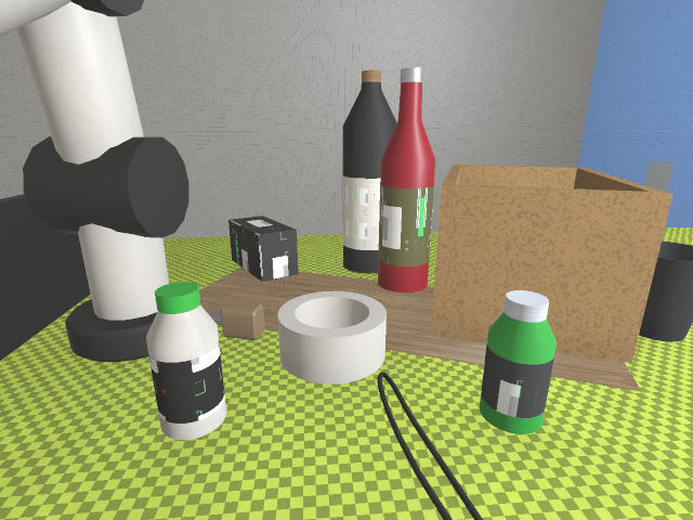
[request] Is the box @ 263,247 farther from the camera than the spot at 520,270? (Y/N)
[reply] Y
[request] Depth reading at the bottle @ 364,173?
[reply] about 61.7 cm
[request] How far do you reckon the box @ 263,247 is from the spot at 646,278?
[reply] about 47.3 cm
